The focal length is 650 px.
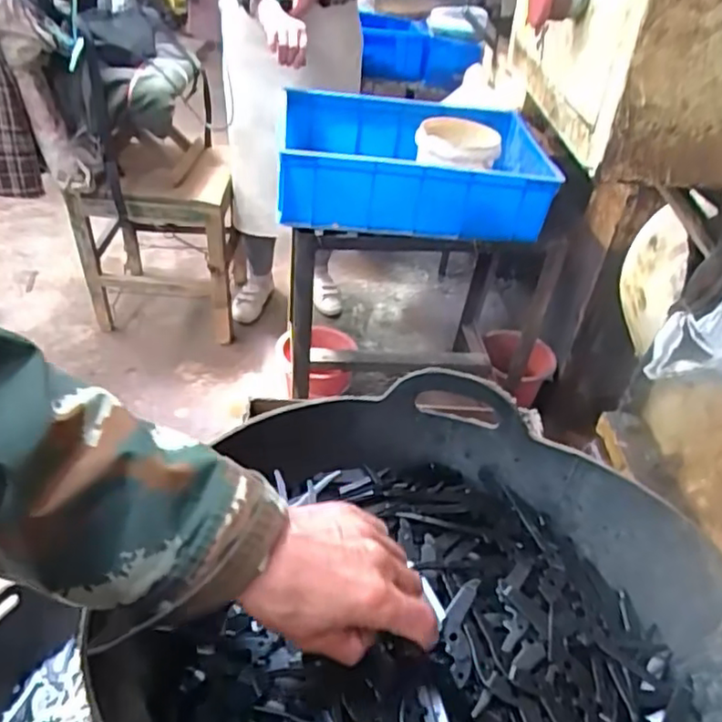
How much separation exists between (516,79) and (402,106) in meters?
0.389

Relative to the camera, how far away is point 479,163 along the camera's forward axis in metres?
1.241

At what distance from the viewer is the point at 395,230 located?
125.0 cm

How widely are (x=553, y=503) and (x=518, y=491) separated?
3.4cm

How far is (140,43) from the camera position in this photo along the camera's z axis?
1.821 m

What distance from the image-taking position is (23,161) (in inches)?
67.74

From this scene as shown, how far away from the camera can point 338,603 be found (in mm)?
379

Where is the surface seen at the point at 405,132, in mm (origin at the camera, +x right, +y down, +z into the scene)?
(99, -510, 1452)

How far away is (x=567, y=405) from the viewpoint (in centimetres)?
178.1

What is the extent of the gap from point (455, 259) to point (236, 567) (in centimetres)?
233.9

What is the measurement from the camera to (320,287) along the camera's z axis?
2315 mm

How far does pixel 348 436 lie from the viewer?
0.639m

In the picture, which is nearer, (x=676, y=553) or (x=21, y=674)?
(x=676, y=553)

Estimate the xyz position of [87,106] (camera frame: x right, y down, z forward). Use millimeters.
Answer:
(-719, -671, 1710)

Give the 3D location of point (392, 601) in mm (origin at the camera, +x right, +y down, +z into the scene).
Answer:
(19, 145, 391)

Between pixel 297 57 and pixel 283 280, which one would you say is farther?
pixel 283 280

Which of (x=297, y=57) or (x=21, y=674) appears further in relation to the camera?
(x=297, y=57)

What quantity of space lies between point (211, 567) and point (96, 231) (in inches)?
76.87

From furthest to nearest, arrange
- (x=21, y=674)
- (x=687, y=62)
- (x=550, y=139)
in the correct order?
(x=550, y=139) > (x=21, y=674) > (x=687, y=62)

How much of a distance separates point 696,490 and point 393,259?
1993mm

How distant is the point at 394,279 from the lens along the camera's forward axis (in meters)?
2.565

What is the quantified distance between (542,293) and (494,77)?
0.649 meters

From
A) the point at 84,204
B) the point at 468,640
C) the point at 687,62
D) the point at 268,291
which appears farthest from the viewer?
the point at 268,291
